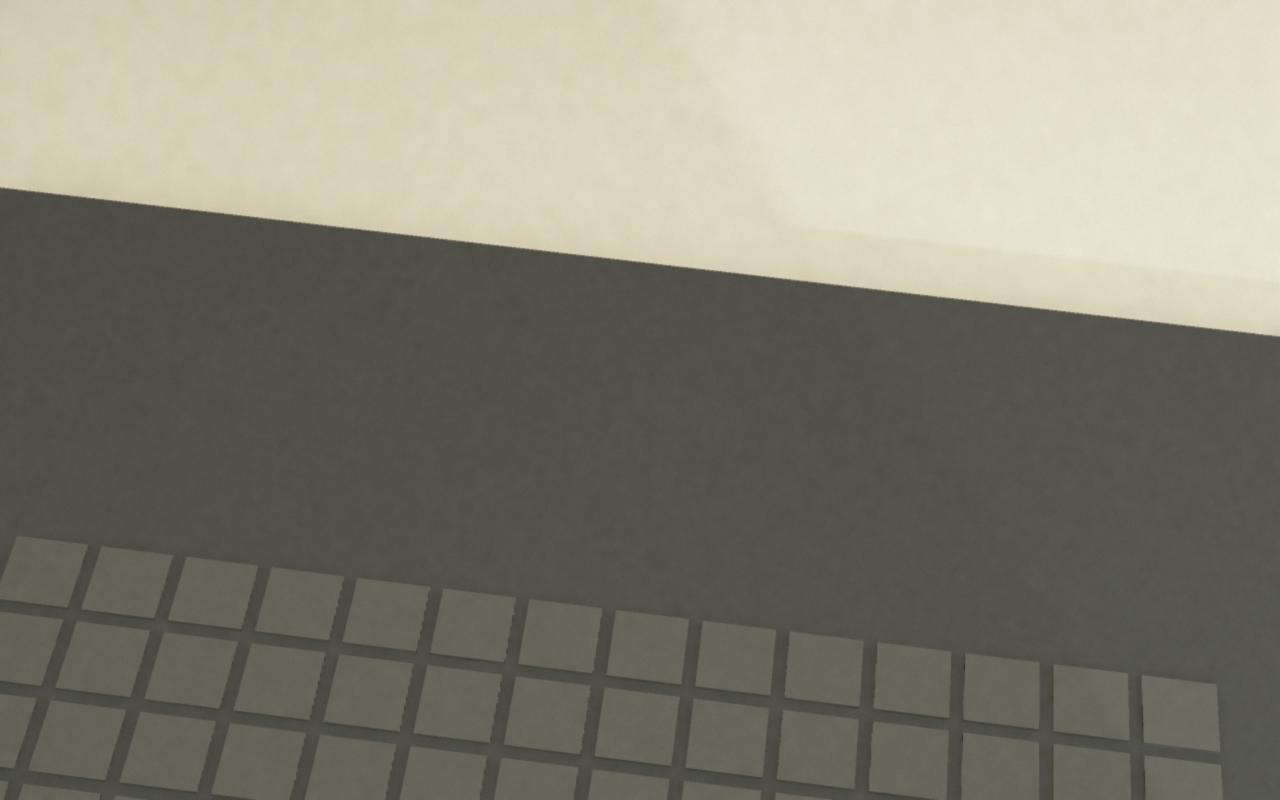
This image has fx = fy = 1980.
Q: At what distance from the camera does pixel column 949, row 613 appear in cm? Answer in a sentence.
A: The photo places pixel column 949, row 613 at a depth of 43.5 centimeters.
Q: In three-dimensional space, how far apart are pixel column 879, row 35 and pixel column 949, row 613 in cm? Answer in a sentence.
A: A straight line from pixel column 879, row 35 to pixel column 949, row 613 would be 19.3 centimeters long.
Q: How far does the camera sit from pixel column 318, row 245 in cm? Answer in a sentence.
A: In camera coordinates, pixel column 318, row 245 has a depth of 49.0 centimeters.
Q: Pixel column 595, row 257 — depth in cm? Answer in a sentence.
A: Pixel column 595, row 257 sits 49.1 centimeters from the camera.
Q: Who is nearer to the camera, pixel column 238, row 211 or pixel column 1260, row 742? Answer in a sentence.
A: Comparing pixel column 238, row 211 with pixel column 1260, row 742, the nearer to the camera is pixel column 1260, row 742.
